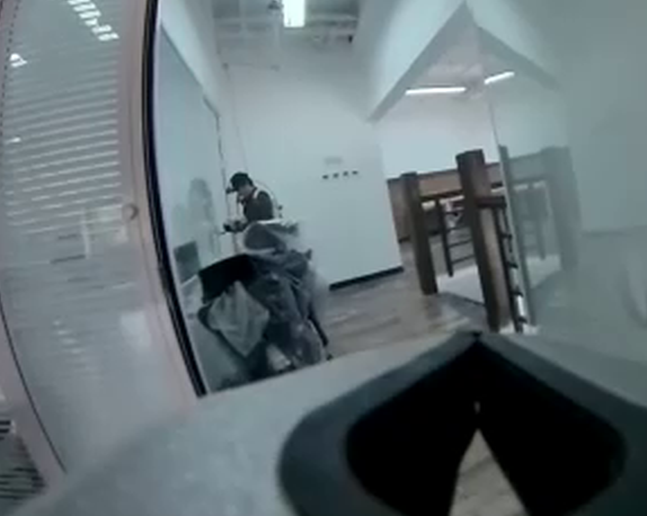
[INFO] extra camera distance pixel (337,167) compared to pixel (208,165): 1.15 m
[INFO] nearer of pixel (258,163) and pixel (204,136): pixel (204,136)
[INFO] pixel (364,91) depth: 4.08 m
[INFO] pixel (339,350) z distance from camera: 2.66 m
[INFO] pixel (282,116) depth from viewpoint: 4.18 m
